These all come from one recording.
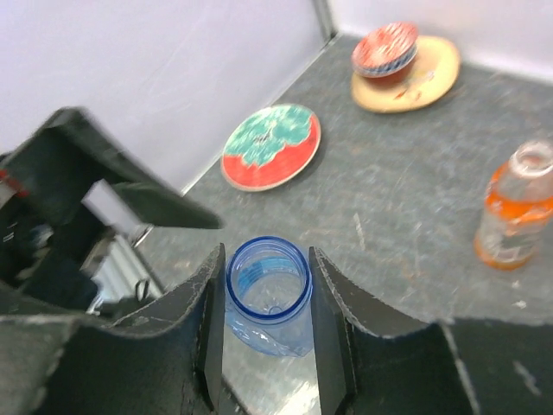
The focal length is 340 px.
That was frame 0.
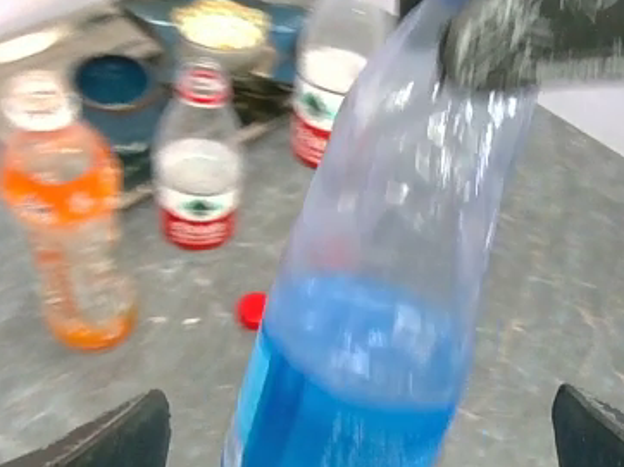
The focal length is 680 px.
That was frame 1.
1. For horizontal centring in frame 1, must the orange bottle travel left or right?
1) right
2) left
1
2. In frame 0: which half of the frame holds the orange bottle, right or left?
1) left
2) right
2
